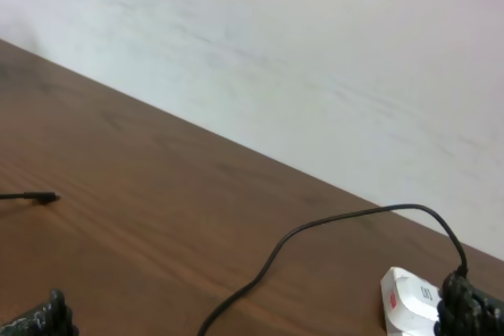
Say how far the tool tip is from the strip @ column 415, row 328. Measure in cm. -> Approximately 29 centimetres
